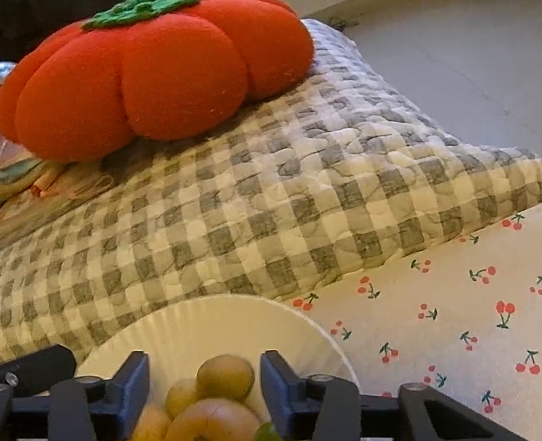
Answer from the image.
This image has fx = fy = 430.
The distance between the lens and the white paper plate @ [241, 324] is 0.24m.
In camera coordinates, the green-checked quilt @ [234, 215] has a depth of 0.30m.
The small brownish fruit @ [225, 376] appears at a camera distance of 0.21m.
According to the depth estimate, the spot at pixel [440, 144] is 0.29m from the camera.
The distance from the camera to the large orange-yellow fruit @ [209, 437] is 0.18m.
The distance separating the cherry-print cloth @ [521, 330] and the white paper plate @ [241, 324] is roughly 0.16m.
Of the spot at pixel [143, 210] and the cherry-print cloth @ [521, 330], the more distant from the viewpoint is the spot at pixel [143, 210].
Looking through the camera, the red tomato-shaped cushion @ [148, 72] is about 0.34m away.
